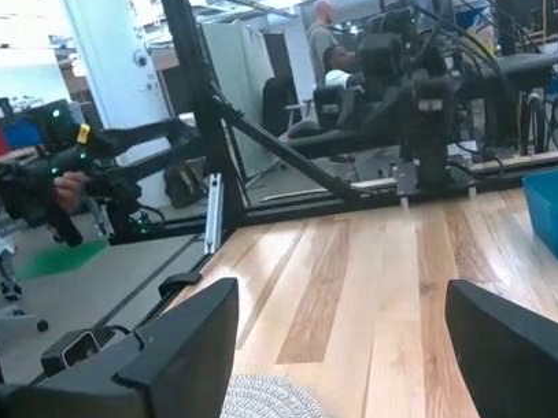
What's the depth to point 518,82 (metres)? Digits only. 1.03
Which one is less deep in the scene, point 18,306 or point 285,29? point 18,306
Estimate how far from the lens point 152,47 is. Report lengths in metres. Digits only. 4.38
